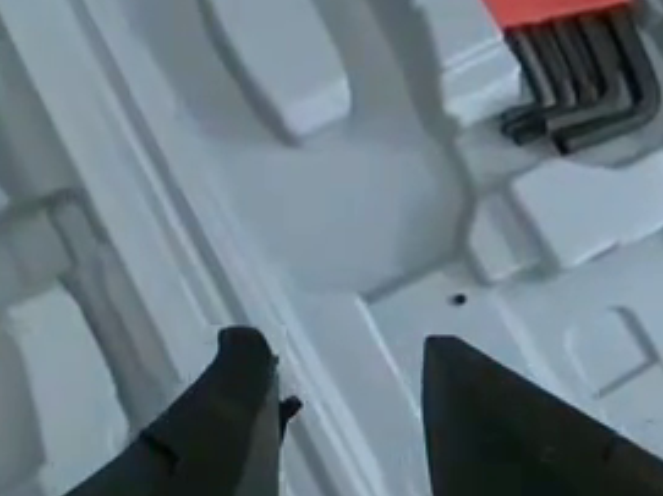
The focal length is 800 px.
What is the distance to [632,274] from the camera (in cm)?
18.8

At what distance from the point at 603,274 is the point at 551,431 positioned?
0.386 ft

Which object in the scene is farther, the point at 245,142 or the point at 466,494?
the point at 245,142

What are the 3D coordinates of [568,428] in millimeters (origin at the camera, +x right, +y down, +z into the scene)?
(23, 18, 78)

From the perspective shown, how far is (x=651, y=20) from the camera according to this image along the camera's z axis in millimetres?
193

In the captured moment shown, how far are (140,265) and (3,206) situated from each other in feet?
0.12

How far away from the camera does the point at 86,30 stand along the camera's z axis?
17.6cm

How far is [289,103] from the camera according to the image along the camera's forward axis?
181mm

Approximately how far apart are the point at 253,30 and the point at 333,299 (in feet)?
0.21

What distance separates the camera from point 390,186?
0.18 m

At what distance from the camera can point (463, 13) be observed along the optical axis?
18.3 cm

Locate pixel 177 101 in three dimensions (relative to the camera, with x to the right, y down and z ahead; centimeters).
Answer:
(-3.6, -3.4, 18.2)

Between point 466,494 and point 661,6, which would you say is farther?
point 661,6

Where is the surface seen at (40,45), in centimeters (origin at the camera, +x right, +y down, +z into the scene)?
(-6.5, -4.5, 17.2)

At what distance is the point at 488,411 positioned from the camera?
8.2 centimetres

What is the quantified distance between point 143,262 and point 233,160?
1.32 inches

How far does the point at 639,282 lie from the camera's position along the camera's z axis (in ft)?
0.62

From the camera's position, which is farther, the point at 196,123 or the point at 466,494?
the point at 196,123

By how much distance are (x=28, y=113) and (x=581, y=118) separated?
0.13m

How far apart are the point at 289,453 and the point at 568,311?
71mm

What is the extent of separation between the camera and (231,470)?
6.6cm
